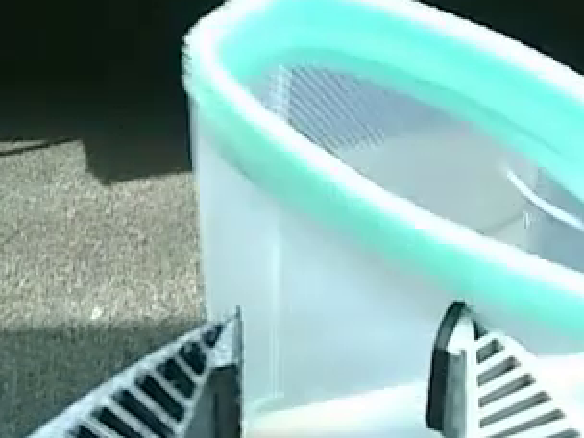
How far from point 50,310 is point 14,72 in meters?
0.102

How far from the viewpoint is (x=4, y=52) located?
1.166ft

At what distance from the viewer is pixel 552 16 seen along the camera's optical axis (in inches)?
15.64

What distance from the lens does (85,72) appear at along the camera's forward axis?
35.7cm

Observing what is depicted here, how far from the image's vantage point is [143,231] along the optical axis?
333 mm

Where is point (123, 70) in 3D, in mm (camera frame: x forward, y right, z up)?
(360, -69, 61)

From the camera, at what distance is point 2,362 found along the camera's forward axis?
307mm

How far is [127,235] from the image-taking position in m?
0.332

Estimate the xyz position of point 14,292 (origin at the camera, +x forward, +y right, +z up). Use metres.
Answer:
(0.318, -0.100, -0.027)

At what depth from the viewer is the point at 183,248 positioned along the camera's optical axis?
33.2 centimetres

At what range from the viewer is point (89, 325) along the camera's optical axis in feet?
1.038

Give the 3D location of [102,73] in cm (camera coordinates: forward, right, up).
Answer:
(35.8, -7.7, 5.9)

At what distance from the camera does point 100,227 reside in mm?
331

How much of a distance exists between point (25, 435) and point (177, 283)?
73 mm
